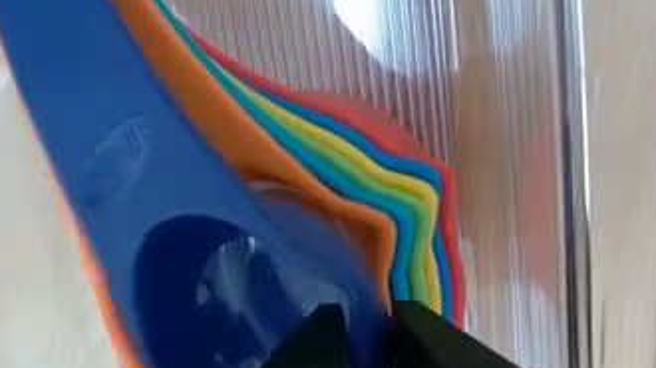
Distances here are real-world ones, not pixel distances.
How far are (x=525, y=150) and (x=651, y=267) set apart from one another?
47 mm

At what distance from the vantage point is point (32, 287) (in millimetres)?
228

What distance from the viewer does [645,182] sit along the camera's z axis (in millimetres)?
174

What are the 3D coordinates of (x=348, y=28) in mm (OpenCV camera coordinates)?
(6, -43, 183)

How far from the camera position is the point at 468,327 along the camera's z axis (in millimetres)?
194

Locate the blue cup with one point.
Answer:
(205,293)

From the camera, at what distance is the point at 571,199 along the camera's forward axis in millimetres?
179

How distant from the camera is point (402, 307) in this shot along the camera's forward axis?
102 millimetres

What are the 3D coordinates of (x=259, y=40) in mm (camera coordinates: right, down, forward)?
(-20, -41, 189)

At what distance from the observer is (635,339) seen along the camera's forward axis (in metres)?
0.183

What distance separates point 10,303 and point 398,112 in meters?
0.159

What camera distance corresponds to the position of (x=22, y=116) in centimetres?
21.2

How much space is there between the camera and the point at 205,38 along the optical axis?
192mm

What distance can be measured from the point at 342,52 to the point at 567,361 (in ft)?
0.365

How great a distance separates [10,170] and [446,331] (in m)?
0.181
